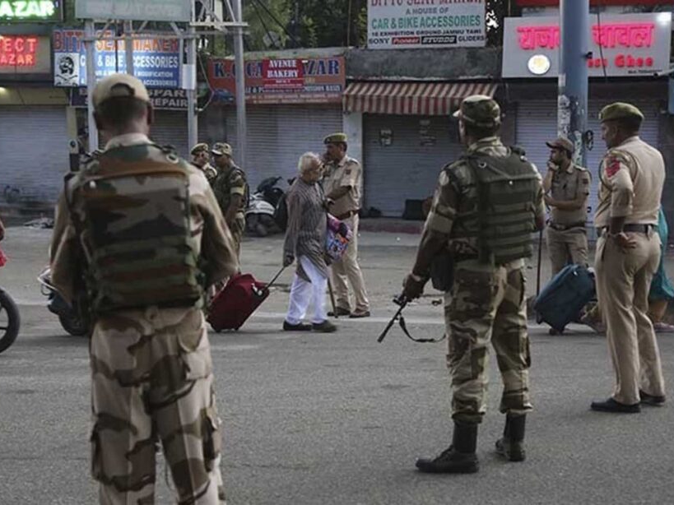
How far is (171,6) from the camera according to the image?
20995mm

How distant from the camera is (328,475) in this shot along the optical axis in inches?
231

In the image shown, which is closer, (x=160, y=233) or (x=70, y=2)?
(x=160, y=233)

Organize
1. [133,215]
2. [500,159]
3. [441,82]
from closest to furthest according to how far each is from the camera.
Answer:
[133,215] < [500,159] < [441,82]

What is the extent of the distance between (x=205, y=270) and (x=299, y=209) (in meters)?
6.98

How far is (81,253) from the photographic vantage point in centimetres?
410

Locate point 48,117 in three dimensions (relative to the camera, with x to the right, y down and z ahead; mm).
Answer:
(-6270, -2938, 25927)

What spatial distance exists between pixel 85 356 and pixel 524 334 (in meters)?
5.10

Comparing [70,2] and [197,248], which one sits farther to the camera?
[70,2]

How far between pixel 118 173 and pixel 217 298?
734 centimetres

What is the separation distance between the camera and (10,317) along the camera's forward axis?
32.7ft

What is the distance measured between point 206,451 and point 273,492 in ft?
5.20

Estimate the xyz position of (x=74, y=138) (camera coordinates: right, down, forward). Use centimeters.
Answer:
(-557, -242, 2535)

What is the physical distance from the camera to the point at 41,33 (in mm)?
25411

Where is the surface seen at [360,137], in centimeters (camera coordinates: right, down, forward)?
(46, -219, 2280)

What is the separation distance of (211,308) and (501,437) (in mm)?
5227

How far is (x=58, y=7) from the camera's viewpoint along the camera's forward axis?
25.4 metres

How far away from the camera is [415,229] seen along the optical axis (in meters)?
21.7

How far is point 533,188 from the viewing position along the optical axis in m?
5.75

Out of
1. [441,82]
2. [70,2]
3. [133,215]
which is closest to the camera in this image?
[133,215]

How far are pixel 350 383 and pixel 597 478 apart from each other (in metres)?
2.76

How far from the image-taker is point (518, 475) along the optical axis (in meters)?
5.78

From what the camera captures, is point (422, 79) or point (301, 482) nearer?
point (301, 482)
